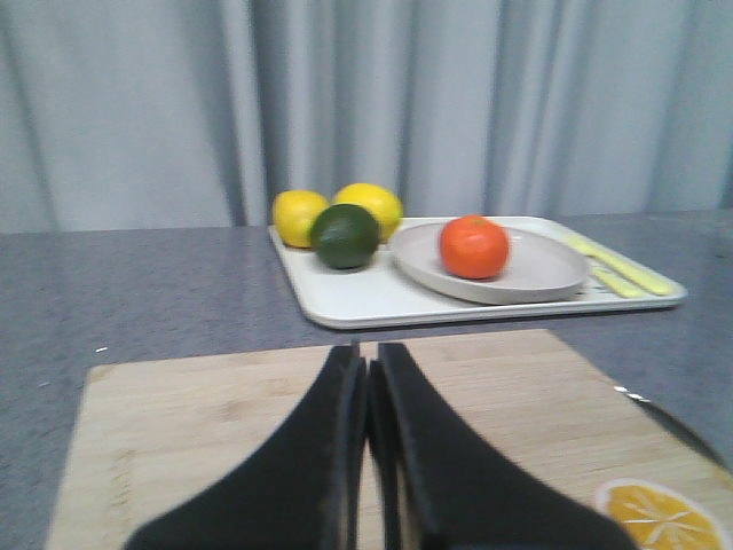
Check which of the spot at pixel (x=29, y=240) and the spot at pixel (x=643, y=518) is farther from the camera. The spot at pixel (x=29, y=240).
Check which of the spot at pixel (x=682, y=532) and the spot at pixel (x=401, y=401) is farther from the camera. The spot at pixel (x=682, y=532).
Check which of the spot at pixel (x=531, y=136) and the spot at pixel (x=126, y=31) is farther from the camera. The spot at pixel (x=531, y=136).
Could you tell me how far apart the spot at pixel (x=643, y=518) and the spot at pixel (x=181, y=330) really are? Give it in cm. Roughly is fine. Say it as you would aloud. Thirty-three centimetres.
